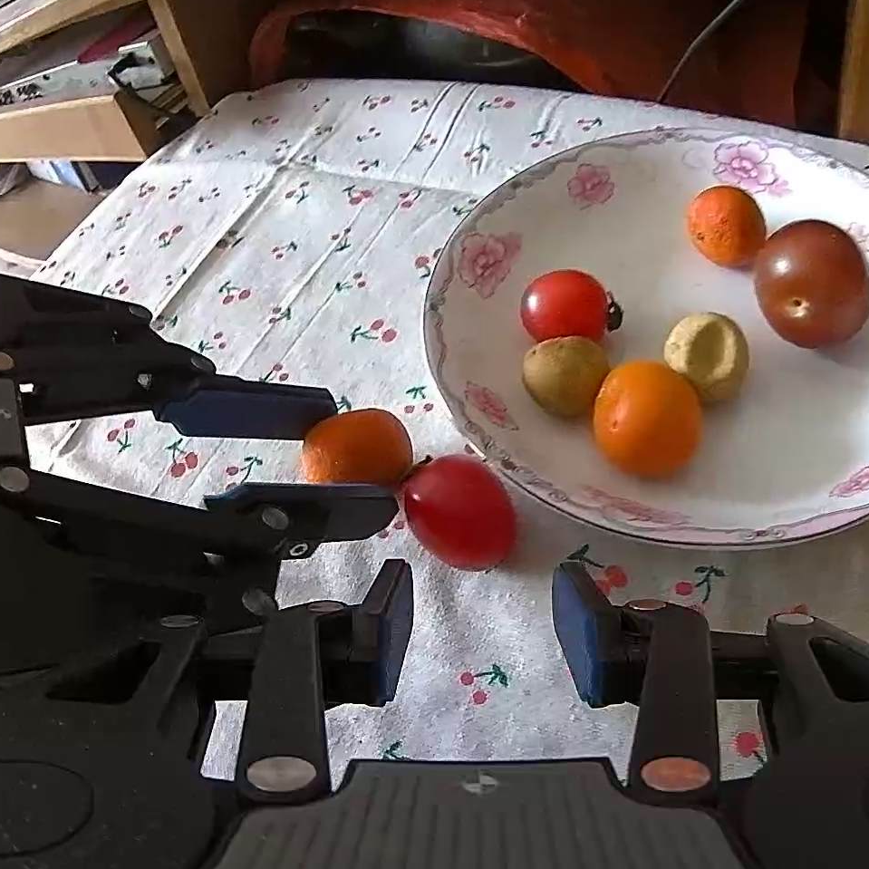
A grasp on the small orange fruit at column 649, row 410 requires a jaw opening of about 0.030 m.
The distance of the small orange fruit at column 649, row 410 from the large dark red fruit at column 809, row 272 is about 0.069 m.
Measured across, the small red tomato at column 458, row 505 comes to 0.027 m.
